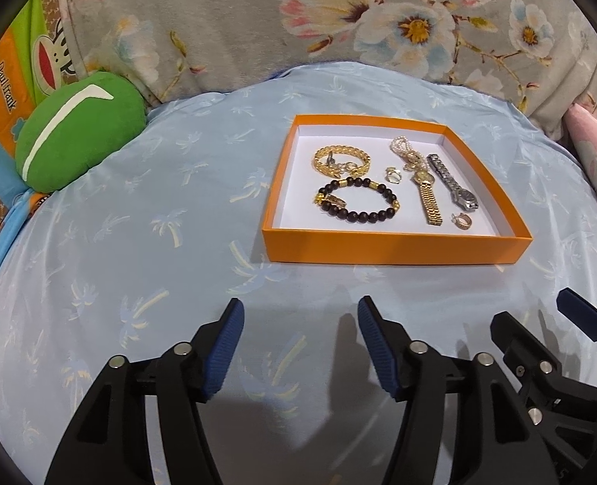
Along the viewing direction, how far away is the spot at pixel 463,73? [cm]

Roughly 34.1 centimeters

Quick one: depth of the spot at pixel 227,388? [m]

Roughly 0.108 meters

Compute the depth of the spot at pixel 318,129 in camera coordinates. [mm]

Roughly 284 millimeters

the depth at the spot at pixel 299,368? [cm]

Roughly 11.5 centimeters

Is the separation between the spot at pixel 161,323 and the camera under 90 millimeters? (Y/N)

N

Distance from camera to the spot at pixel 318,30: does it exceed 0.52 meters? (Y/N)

N

